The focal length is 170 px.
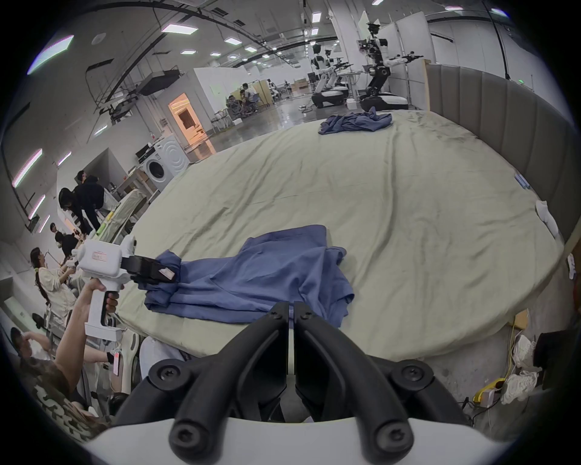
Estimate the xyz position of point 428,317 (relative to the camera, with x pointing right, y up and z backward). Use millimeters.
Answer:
(190, -115, -167)

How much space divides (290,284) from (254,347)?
0.607ft

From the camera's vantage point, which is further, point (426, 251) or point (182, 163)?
point (182, 163)

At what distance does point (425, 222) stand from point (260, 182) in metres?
0.468

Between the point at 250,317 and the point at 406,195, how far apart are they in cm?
39.3

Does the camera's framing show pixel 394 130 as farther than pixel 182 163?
No

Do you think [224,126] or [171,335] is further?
[224,126]

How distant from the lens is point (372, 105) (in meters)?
1.765

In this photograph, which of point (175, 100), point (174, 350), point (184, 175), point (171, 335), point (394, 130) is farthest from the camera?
point (175, 100)

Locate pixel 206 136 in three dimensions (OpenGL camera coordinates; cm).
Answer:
(-352.7, 407.3, -596.7)

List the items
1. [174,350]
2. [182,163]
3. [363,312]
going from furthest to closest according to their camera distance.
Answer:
1. [182,163]
2. [174,350]
3. [363,312]

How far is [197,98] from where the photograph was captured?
4.757m

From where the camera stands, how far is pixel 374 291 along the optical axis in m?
0.221

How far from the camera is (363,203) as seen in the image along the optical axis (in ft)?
1.126

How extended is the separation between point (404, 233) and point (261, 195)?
1.223ft

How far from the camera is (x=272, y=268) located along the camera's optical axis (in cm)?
28.1

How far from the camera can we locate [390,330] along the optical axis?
0.178 m

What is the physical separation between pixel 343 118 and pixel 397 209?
1.964 feet

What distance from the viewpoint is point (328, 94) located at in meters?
2.922

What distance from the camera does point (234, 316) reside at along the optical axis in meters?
0.249

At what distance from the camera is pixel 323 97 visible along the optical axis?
2.983 meters

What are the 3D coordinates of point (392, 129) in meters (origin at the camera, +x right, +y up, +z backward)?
(0.440, 0.444, -0.569)

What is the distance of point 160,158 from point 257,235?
2.890 metres
